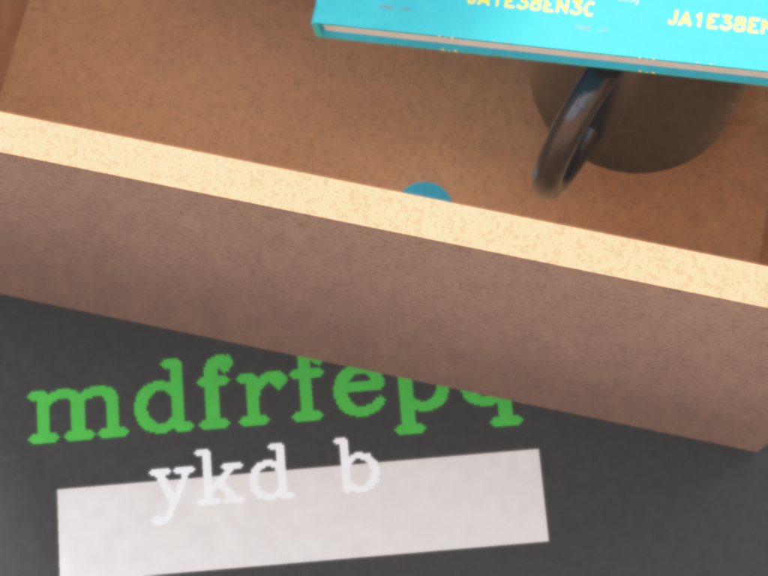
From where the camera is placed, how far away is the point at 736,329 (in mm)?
422

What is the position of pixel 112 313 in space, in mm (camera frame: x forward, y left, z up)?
(569, 95, -9)

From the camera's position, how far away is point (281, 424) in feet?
1.849

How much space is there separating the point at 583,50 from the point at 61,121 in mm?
213

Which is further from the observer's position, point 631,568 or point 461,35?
point 631,568

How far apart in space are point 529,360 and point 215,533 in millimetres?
130

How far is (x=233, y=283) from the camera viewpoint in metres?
0.489

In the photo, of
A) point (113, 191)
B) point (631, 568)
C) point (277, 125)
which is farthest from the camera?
point (277, 125)

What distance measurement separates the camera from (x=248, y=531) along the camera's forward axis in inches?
21.82

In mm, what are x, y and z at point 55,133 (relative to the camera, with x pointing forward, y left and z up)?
(412, 83, 39)

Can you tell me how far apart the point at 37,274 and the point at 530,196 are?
175mm

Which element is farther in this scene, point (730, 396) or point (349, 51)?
point (349, 51)

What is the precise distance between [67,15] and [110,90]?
0.113 feet

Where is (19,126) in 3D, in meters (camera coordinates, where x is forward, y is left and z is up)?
(0.412, 0.092, 0.041)

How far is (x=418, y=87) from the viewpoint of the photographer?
1.945ft

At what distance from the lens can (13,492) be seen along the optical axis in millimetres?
559

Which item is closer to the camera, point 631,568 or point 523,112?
point 631,568

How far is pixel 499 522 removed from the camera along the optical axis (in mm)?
554

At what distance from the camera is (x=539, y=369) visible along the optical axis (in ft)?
1.677

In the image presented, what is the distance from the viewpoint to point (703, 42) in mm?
463

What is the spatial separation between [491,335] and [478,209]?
0.085 meters

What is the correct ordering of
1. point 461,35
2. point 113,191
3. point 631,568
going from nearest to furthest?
point 113,191 → point 461,35 → point 631,568

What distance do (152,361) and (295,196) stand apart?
0.181m
